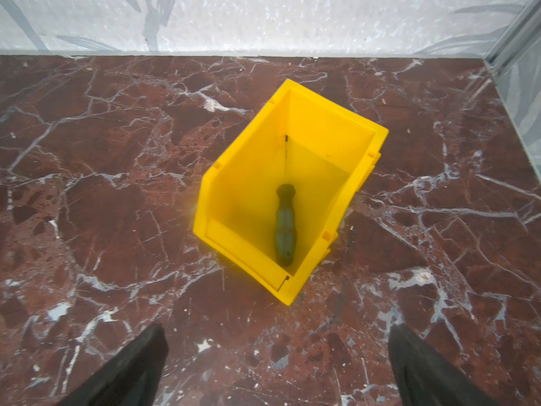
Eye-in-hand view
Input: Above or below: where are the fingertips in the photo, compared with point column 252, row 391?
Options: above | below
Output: above
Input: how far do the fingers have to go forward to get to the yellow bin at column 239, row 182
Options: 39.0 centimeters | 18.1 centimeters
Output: 18.1 centimeters
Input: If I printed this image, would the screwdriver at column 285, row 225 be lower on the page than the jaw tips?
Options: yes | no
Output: no
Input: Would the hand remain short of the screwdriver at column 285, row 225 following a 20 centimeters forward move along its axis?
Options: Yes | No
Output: No
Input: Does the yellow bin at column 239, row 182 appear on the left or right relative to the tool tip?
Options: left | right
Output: left
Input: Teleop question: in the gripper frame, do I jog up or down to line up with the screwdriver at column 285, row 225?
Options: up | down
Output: down
